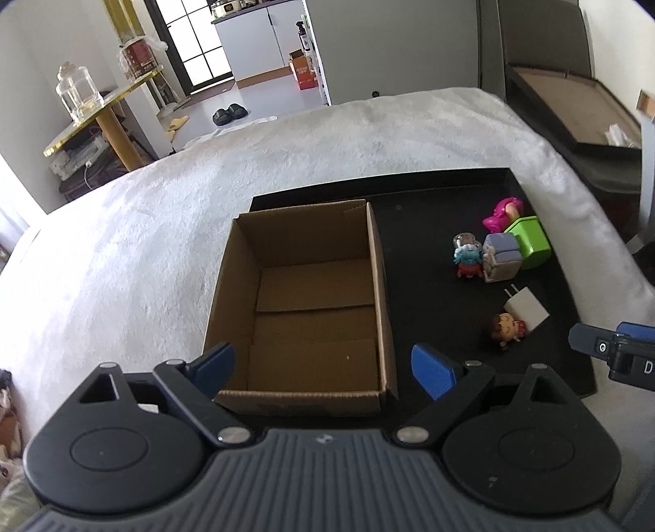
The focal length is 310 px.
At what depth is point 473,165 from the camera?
0.433 m

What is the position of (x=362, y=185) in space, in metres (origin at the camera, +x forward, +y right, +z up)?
(0.410, 0.055, 0.121)

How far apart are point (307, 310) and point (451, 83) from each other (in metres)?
1.639

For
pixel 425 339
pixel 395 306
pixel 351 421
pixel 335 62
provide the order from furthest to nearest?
pixel 335 62
pixel 395 306
pixel 425 339
pixel 351 421

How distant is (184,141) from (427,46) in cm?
163.8

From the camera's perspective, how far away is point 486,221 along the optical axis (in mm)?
344

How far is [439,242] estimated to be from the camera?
1.158 feet

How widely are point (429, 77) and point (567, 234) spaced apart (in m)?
1.428

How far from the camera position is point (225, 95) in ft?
7.267

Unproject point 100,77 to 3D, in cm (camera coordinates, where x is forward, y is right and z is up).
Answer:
(103.3, -117.9, 104.0)

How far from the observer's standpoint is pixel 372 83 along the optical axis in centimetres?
134.9

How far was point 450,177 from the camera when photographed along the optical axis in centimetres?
38.9

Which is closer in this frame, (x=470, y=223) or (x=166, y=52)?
(x=470, y=223)

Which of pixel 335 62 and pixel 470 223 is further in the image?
pixel 335 62

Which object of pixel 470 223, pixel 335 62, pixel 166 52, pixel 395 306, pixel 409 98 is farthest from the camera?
pixel 166 52

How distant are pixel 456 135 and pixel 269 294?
0.443 metres

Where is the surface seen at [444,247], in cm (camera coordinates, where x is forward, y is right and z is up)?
(34.7, 14.7, 3.1)

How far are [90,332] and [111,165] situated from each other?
1124mm

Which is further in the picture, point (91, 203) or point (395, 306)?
point (91, 203)

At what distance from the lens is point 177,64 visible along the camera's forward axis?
2.246 meters

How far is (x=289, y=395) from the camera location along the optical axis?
194mm

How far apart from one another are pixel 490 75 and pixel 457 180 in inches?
54.74

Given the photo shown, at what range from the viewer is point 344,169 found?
0.495 meters
